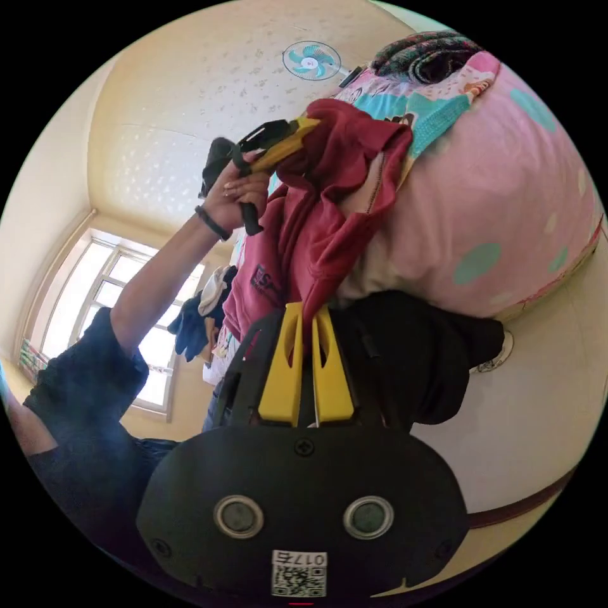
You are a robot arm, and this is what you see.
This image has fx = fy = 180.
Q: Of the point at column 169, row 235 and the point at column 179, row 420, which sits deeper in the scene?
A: The point at column 169, row 235.
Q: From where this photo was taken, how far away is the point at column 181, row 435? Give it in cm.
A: 143 centimetres.
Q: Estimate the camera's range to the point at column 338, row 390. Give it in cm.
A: 7 centimetres.
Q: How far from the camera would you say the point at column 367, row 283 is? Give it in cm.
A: 20 centimetres.
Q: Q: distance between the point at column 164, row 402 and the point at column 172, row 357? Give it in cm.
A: 55 centimetres.
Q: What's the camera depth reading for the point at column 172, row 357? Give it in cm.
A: 173 centimetres.
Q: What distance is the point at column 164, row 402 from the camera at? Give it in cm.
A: 149 centimetres.
